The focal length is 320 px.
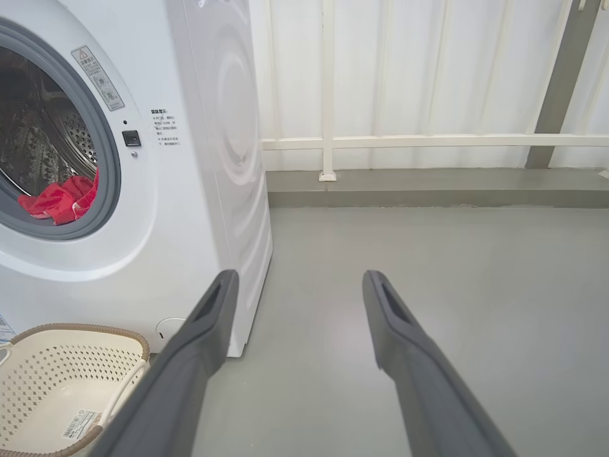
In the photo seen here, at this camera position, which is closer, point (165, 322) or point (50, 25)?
point (50, 25)

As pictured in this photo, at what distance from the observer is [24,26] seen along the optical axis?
387 millimetres

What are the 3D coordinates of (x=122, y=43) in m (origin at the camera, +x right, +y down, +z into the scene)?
(-0.217, -0.221, 0.376)

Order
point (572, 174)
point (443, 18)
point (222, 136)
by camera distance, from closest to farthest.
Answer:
point (222, 136) < point (443, 18) < point (572, 174)

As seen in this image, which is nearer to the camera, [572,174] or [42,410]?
[42,410]

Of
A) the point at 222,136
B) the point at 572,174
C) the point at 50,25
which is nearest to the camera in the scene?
the point at 50,25

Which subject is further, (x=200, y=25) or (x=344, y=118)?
(x=344, y=118)

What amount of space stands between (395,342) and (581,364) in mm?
823

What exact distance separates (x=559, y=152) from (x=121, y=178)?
1.700 meters

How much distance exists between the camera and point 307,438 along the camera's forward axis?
52.1cm

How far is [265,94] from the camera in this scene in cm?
132.9

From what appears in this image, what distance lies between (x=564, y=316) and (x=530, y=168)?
96.1cm

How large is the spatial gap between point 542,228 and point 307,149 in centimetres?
93.7

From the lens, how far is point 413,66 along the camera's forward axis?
4.100 ft

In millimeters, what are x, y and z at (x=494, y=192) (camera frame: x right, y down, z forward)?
(739, -138, 1265)

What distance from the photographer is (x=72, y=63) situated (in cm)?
40.7

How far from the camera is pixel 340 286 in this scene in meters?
0.891

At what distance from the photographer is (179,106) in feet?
1.338

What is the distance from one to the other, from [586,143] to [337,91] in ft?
3.320

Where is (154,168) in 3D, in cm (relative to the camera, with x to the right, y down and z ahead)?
(-21.8, -8.7, 45.2)

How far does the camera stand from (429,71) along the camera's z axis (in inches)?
49.35

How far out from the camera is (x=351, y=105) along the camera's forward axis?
4.389ft

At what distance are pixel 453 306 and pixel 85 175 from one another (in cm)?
91.6
